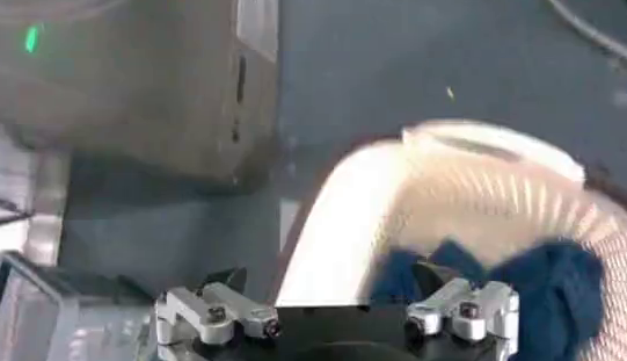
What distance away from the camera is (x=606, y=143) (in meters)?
0.407

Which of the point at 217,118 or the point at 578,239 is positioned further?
the point at 217,118

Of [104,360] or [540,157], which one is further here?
[104,360]

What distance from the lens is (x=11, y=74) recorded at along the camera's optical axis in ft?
1.200

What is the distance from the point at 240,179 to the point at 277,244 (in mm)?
120

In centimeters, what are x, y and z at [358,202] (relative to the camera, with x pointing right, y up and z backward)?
(4.7, -2.3, -40.1)

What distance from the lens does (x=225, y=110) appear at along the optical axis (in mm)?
553

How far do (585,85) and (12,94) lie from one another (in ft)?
1.974

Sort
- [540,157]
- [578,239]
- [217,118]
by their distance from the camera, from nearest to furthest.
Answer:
[540,157] < [578,239] < [217,118]

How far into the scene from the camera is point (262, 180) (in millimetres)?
642

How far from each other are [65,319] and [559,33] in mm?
738

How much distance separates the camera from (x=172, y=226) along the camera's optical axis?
74.7cm

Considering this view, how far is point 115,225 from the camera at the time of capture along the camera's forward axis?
0.836m

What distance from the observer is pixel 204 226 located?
702mm

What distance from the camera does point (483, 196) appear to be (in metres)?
0.393

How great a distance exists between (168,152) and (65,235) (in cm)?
64.8

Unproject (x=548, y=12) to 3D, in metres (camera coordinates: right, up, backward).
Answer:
(0.292, 0.208, -0.470)

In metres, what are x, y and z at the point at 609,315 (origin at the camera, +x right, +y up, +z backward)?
(0.261, -0.119, -0.332)

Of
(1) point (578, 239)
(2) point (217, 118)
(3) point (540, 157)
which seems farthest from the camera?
(2) point (217, 118)

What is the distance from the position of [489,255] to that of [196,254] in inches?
19.50

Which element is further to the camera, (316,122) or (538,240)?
(316,122)

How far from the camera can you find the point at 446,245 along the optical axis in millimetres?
453

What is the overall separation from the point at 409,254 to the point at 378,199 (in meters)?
0.079
